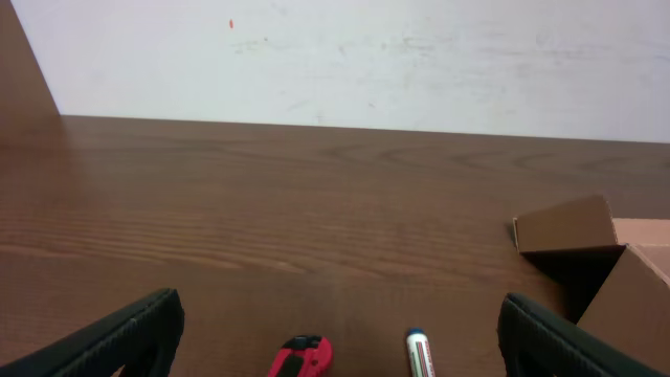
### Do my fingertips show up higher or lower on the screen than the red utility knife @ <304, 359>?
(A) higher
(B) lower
A

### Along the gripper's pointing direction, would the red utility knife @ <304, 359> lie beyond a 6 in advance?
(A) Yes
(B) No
B

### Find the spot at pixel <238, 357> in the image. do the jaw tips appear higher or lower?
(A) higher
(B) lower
A

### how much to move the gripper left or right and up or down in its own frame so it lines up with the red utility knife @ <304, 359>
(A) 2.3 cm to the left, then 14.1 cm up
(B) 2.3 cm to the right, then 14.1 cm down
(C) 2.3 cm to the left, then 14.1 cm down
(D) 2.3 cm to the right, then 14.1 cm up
C

